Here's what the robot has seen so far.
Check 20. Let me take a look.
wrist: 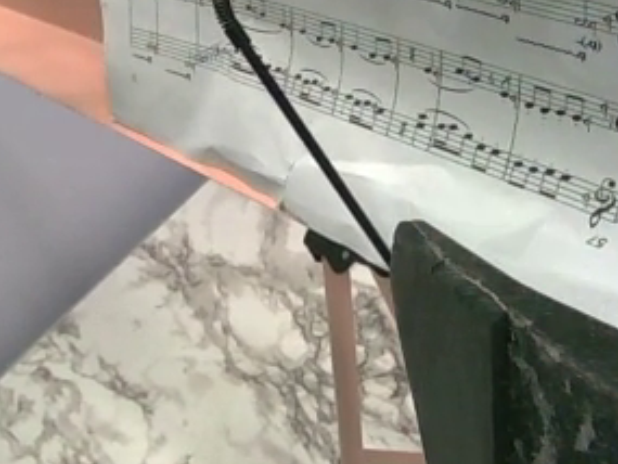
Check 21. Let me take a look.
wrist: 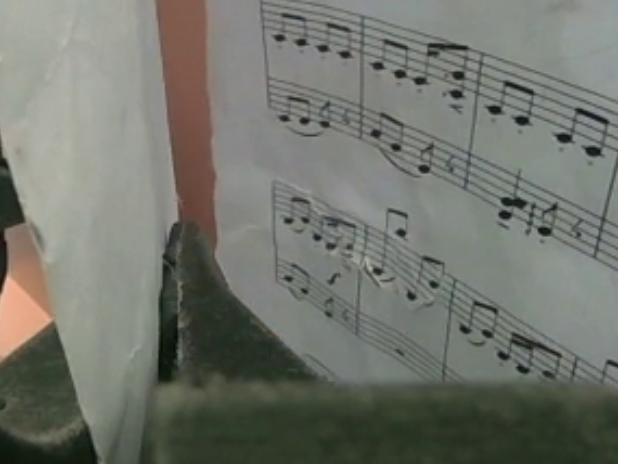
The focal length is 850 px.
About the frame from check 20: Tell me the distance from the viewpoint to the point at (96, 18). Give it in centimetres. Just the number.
35.0
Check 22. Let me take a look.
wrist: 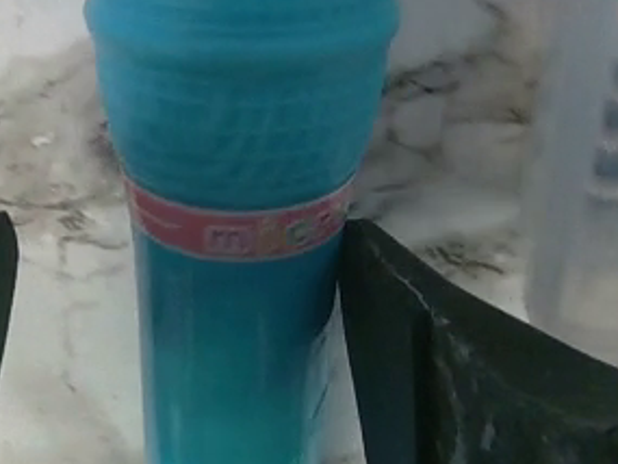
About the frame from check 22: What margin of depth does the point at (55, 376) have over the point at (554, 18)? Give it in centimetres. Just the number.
4.8
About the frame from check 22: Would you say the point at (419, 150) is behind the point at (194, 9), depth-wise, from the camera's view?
yes
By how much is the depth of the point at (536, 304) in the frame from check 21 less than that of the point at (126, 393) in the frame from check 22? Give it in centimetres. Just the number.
5.2
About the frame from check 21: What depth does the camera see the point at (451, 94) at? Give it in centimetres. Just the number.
13.6
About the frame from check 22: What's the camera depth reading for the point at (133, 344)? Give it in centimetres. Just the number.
18.4
